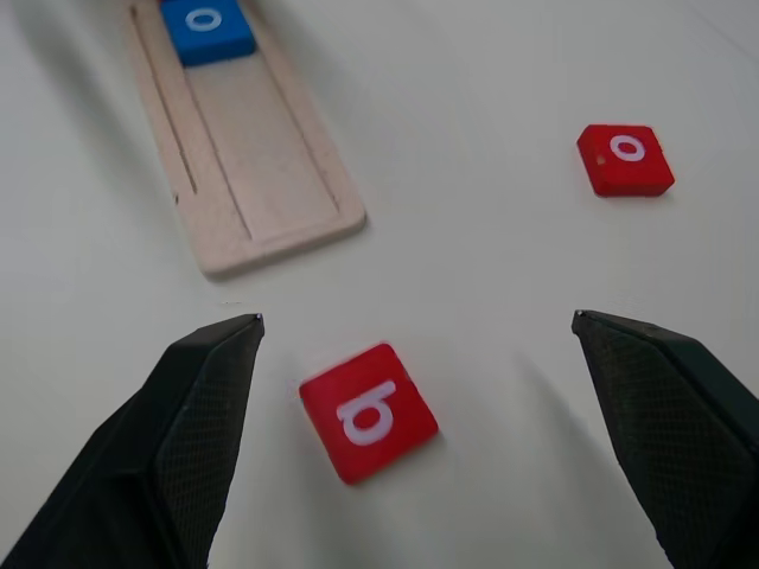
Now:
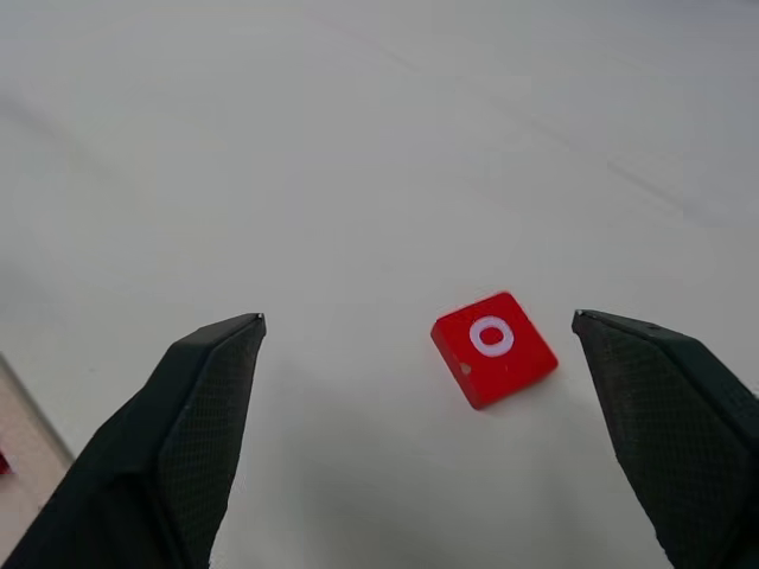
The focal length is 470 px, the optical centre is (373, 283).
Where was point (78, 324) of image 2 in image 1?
[332, 50]
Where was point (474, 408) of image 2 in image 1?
[601, 195]
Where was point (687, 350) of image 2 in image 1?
on the gripper
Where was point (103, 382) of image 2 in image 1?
[342, 87]
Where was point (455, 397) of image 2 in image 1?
[588, 185]
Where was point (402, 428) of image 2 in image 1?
[542, 184]
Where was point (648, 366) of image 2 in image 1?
on the gripper
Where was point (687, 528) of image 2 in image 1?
on the gripper
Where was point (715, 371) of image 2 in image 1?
on the gripper
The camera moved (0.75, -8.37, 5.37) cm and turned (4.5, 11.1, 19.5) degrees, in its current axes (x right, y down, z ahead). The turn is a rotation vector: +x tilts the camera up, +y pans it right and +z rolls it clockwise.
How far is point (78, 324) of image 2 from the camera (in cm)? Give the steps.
Same point in image 1: (332, 50)
Lens distortion: small
Corrected for the turn = (332, 50) rotated by (-4.5, -11.1, -19.5) degrees = (170, 126)
Disparity in y = 126 - 324 = -198 px
Pixels from centre = 126 - 283 = -157 px
Depth = (focal length * move down - pixels from centre * move ahead) / disparity = (470 * (-8.37) - (-157) * 5.37) / (-198) = (-3933.9 - (-843.09)) / (-198) = -3090.81 / (-198) = 15.6 cm
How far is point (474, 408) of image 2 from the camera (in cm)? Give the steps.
Same point in image 1: (601, 195)
Lens distortion: small
Corrected for the turn = (601, 195) rotated by (-4.5, -11.1, -19.5) degrees = (464, 186)
Disparity in y = 186 - 408 = -222 px
Pixels from centre = 186 - 283 = -97 px
Depth = (focal length * move down - pixels from centre * move ahead) / disparity = (470 * (-8.37) - (-97) * 5.37) / (-222) = (-3933.9 - (-520.89)) / (-222) = -3413.01 / (-222) = 15.4 cm
